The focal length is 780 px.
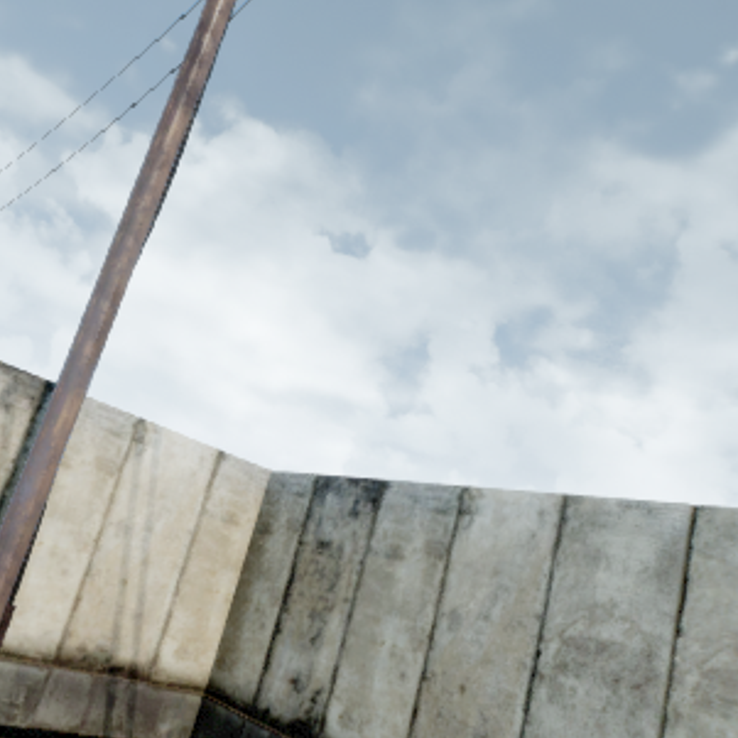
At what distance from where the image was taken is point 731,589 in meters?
5.97

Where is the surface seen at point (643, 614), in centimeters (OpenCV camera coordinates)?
(218, 197, 635)

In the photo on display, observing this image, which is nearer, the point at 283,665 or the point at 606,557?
the point at 606,557

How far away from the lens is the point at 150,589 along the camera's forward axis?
9490 mm

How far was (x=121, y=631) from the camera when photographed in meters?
9.21

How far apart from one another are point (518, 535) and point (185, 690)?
4.99m

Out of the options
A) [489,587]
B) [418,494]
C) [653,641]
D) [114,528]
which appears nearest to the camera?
[653,641]

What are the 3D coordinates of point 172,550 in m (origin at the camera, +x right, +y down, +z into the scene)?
(-2.48, 2.30, 9.72)

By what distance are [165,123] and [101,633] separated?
6106 mm

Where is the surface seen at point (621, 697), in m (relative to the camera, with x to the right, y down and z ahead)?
(1.97, 2.59, 6.21)

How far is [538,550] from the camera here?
7.28 m

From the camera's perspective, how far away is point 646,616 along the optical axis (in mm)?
6335

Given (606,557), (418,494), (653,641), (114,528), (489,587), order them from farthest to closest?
(114,528), (418,494), (489,587), (606,557), (653,641)

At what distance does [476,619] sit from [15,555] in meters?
4.30

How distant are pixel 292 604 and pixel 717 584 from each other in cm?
501

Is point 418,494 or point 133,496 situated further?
point 133,496

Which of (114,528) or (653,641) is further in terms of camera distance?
(114,528)

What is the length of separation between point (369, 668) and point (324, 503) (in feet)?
7.19

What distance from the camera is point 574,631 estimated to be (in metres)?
6.71

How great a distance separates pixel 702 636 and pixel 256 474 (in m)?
6.18

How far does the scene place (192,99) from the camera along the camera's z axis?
6.00 meters

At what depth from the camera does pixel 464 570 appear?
778 centimetres

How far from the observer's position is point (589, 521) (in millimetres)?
7027
